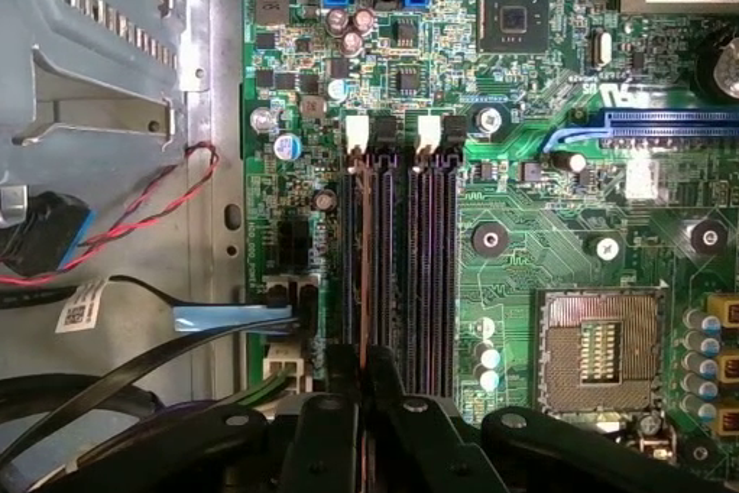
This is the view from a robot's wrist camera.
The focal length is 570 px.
> distance the ram located at x=363, y=255 and the metal drive cage located at x=0, y=7
Answer in centimeters. Reply in plain English.
The distance separating the ram and the metal drive cage is roughly 12.6 cm.
> Which of the two, the metal drive cage or the open CPU socket, is further from the camera? Reply in plain English.
Of the metal drive cage and the open CPU socket, the camera is farther from the open CPU socket.
> For my lab report, what is the width of the open CPU socket? Answer in centimeters. Reply in plain English.
The breadth of the open CPU socket is about 4.1 cm.
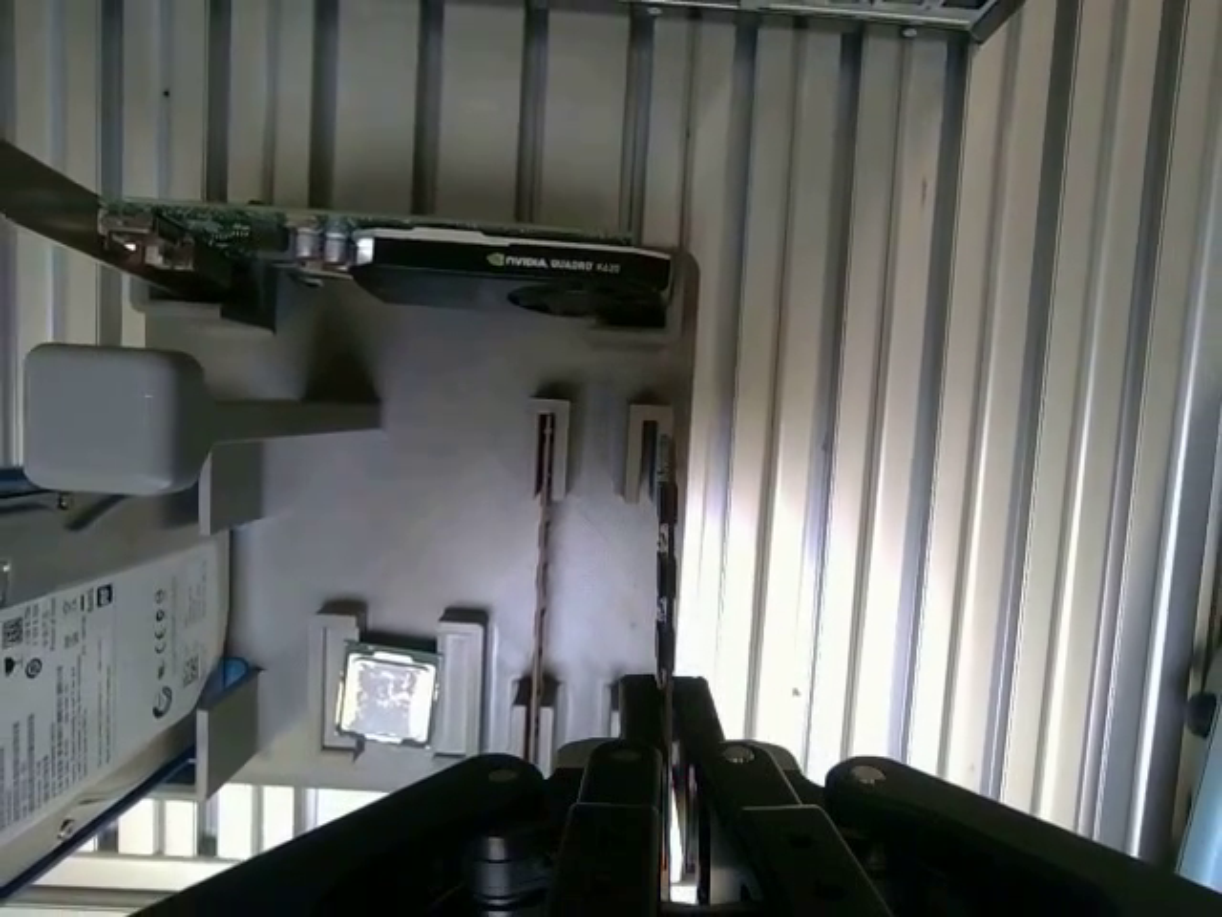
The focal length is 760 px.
> distance the table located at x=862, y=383 and the green card located at x=442, y=249
Answer in centimeters. Reply in plain English.
The distance separating the table and the green card is roughly 16.7 cm.
> Which of the two, the table or the green card, is further from the camera? Reply in plain English.
Of the table and the green card, the camera is farther from the table.
